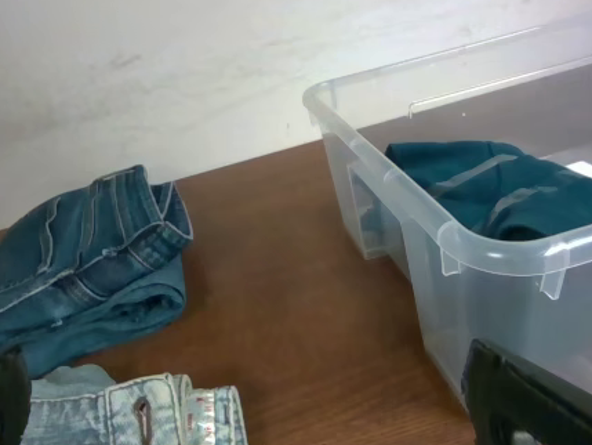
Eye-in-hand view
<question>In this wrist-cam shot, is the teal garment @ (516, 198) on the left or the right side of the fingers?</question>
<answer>right</answer>
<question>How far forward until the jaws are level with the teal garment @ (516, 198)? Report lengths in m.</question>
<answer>around 0.183 m</answer>
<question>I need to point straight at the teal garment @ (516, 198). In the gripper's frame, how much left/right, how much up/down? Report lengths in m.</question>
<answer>0.168 m right, then 0.046 m down</answer>
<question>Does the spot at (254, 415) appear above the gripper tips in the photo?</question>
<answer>no</answer>
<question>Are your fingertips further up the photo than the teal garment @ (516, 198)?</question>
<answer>no</answer>
